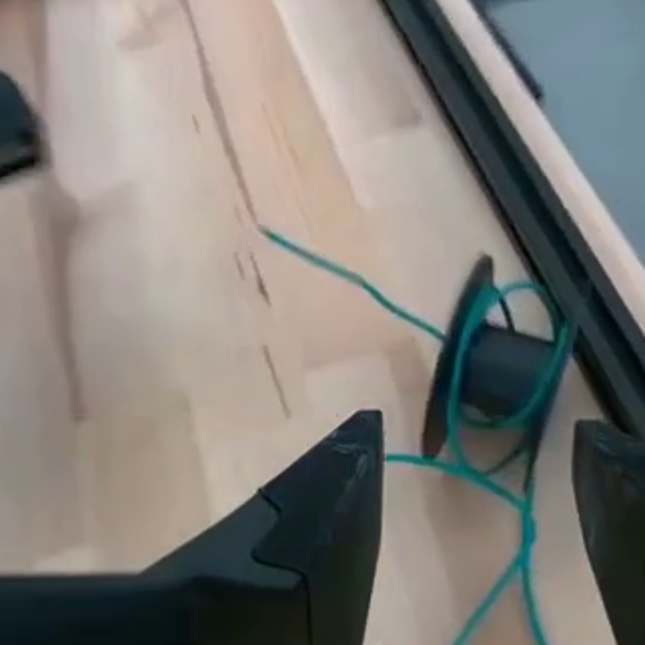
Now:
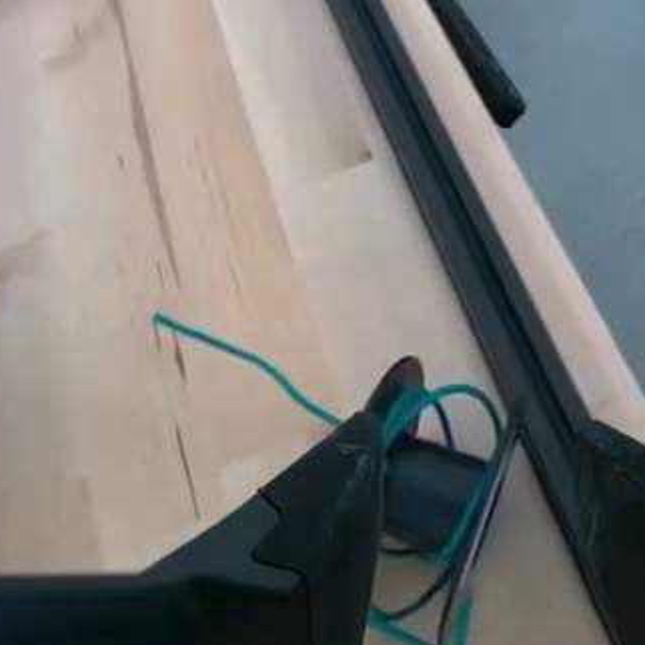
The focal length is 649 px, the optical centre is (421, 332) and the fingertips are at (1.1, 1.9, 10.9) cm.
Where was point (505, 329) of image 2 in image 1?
[562, 261]
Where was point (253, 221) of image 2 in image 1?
[319, 169]
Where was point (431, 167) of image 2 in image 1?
[485, 126]
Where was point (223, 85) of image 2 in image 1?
[285, 61]
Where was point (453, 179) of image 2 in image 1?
[506, 136]
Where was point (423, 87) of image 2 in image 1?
[475, 66]
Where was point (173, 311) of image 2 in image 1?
[251, 242]
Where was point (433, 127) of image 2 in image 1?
[486, 96]
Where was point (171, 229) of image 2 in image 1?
[245, 176]
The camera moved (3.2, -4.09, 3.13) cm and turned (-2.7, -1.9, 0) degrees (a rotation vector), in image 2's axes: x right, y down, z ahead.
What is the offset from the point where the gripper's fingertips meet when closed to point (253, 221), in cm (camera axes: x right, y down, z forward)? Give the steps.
Same point in image 1: (319, 169)
Lens distortion: small
With the camera's turn undone = (319, 169) rotated by (2.7, 1.9, 0) degrees = (340, 137)
Parallax in x = 340 - 253 = 87 px
Pixels from centre = 340 - 421 = -81 px
Depth = (focal length * move right - pixels from centre * move ahead) / parallax = (649 * 3.2 - (-81) * 3.13) / 87 = (2076.8 - (-253.53)) / 87 = 2330.33 / 87 = 26.8 cm
Right of the camera = (x - centre x) * depth / focal length = (253 - 421) * 26.8 / 649 = -6.9 cm
Down from the camera = (y - centre y) * depth / focal length = (221 - 332) * 26.8 / 649 = -4.6 cm
From the fingertips = (right, down, depth) - fingertips = (-6.9, -4.6, 26.8) - (1.1, 1.9, 10.9) = (-8.0, -6.5, 15.9) cm
Between the fingers? no
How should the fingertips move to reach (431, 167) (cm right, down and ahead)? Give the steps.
Same point in image 1: (485, 126)
Lens distortion: small
With the camera's turn undone = (485, 126) rotated by (2.7, 1.9, 0) degrees = (508, 91)
Parallax in x = 508 - 431 = 77 px
Pixels from centre = 508 - 421 = 87 px
Depth = (focal length * move right - pixels from centre * move ahead) / parallax = (649 * 3.2 - 87 * 3.13) / 77 = (2076.8 - 272.31) / 77 = 1804.49 / 77 = 23.4 cm
Right of the camera = (x - centre x) * depth / focal length = (431 - 421) * 23.4 / 649 = 0.4 cm
Down from the camera = (y - centre y) * depth / focal length = (167 - 332) * 23.4 / 649 = -5.9 cm
From the fingertips = (right, down, depth) - fingertips = (0.4, -5.9, 23.4) - (1.1, 1.9, 10.9) = (-0.7, -7.8, 12.5) cm
Between the fingers? no
